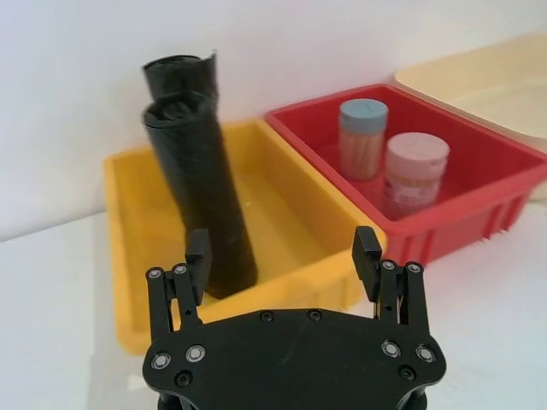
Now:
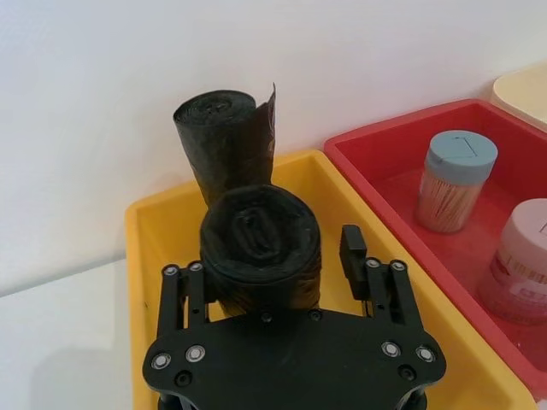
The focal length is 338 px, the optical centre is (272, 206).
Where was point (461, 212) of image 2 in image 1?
[369, 159]
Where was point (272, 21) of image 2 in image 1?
[215, 15]
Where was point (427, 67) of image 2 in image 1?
[344, 56]
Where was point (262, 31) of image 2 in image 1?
[208, 22]
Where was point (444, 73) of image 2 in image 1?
[358, 62]
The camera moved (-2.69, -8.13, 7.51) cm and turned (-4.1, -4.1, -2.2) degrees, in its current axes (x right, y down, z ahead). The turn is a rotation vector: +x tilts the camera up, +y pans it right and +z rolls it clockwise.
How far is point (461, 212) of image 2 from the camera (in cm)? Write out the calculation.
Same point in image 1: (369, 159)
Lens distortion: small
Corrected for the turn = (369, 159) rotated by (4.1, 4.1, 2.2) degrees = (399, 137)
Shift in y = 137 − 212 = -75 px
Pixels from centre = 137 − 206 = -69 px
Depth = (focal length × move down − pixels from centre × move ahead) / shift = (338 × (-8.13) − (-69) × 7.51) / (-75) = (-2747.94 − (-518.19)) / (-75) = -2229.75 / (-75) = 29.7 cm
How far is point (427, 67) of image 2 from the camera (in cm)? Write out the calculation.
Same point in image 1: (344, 56)
Lens distortion: small
Corrected for the turn = (344, 56) rotated by (4.1, 4.1, 2.2) degrees = (379, 26)
Shift in x = 379 − 427 = -48 px
Pixels from centre = 379 − 272 = 107 px
Depth = (focal length × move right − pixels from centre × move ahead) / shift = (338 × (-2.69) − 107 × 7.51) / (-48) = (-909.22 − 803.57) / (-48) = -1712.79 / (-48) = 35.7 cm
